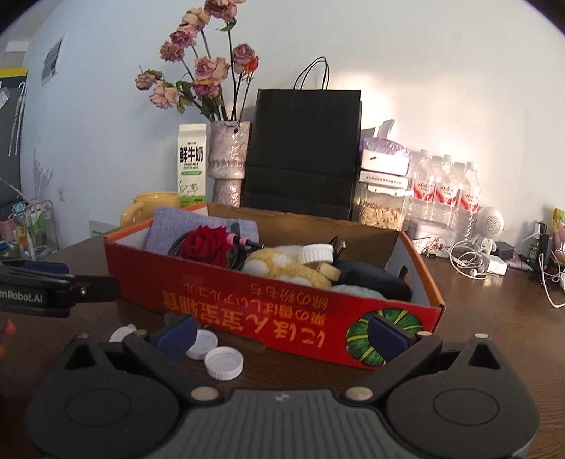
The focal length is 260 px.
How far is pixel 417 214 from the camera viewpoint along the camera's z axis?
555mm

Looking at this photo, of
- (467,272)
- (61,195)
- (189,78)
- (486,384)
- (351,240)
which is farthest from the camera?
(61,195)

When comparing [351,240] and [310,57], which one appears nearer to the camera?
[351,240]

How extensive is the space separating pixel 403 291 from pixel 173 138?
0.84 meters

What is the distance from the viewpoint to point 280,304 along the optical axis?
194mm

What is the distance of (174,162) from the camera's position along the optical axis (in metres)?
0.80

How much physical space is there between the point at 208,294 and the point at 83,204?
132.8cm

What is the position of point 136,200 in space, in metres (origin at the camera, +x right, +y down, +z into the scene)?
(-0.271, -0.101, 0.425)

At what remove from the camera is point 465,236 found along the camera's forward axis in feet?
1.75

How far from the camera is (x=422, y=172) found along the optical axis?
0.54 meters

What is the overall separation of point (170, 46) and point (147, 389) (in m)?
0.73

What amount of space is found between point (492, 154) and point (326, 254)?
0.60m

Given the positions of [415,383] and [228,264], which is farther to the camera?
[228,264]

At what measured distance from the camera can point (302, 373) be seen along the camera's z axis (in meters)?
0.19

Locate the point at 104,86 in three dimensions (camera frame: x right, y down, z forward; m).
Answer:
(-0.817, -0.773, 0.802)

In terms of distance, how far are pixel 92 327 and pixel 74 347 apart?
19.1 centimetres

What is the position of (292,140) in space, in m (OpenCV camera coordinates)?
(0.021, -0.256, 0.550)

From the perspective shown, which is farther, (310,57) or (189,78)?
(189,78)

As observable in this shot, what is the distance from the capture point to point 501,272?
418 mm

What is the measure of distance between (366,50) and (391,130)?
0.920ft

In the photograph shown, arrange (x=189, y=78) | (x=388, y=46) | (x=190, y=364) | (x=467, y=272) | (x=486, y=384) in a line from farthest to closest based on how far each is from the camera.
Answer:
(x=189, y=78) > (x=388, y=46) > (x=467, y=272) > (x=190, y=364) > (x=486, y=384)

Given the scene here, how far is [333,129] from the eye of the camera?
1.666 feet

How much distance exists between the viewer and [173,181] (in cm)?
82.0
